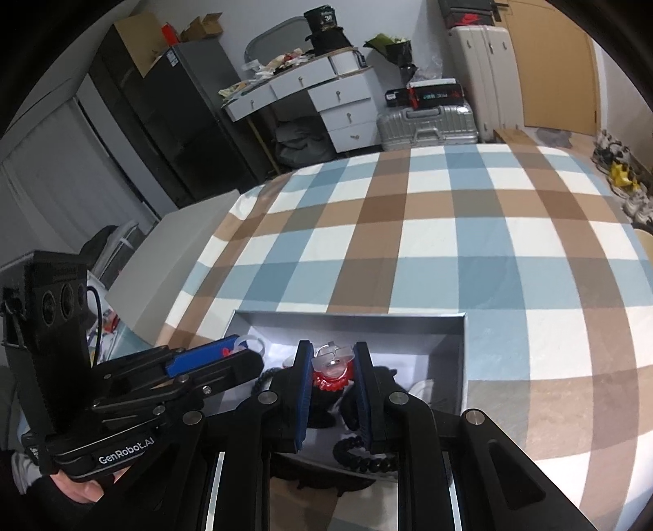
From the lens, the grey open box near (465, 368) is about 4 inches away.
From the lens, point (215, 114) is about 52 inches away.
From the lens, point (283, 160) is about 65 inches away.
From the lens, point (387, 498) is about 5 inches away.
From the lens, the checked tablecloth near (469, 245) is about 9 inches away.
